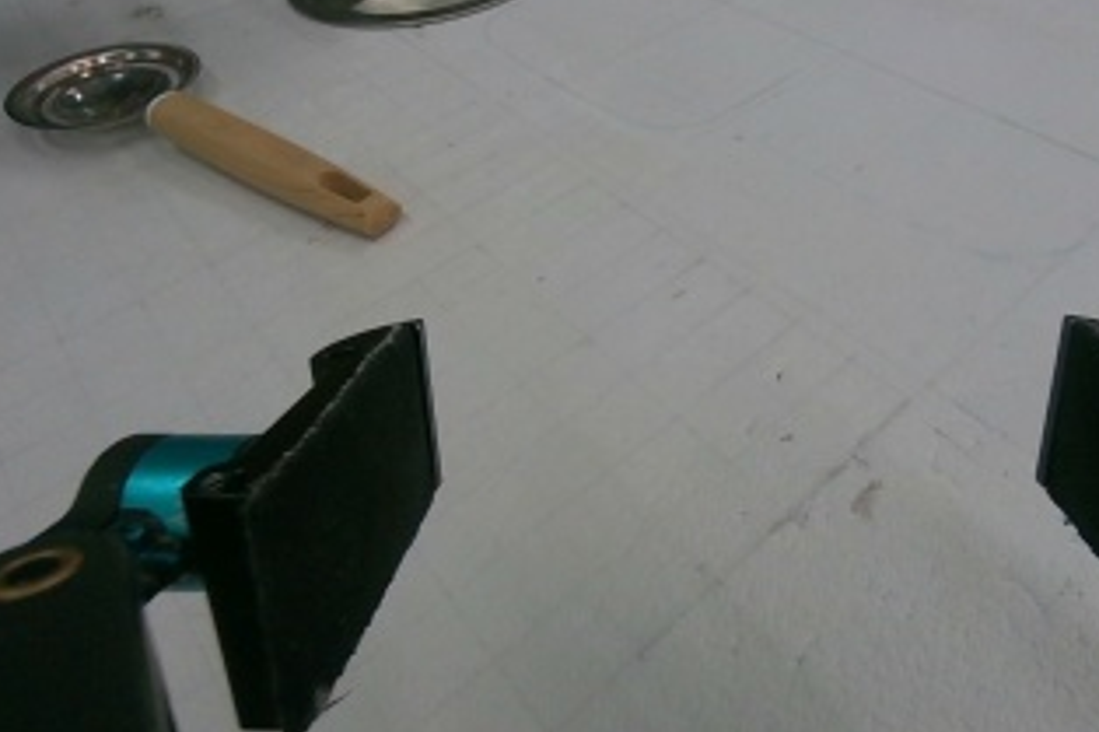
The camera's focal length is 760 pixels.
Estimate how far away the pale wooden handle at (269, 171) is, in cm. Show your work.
Actual span ≈ 2.0 cm
Edges: (260, 190), (285, 140)
Span in the image = √((285 - 260)² + (190 - 140)²) = 56 px
Depth = focal length · actual span / span in the image = 760 · 2.0 / 56 = 27.1 cm
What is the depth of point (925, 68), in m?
0.31
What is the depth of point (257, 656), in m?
0.06
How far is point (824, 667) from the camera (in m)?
0.16
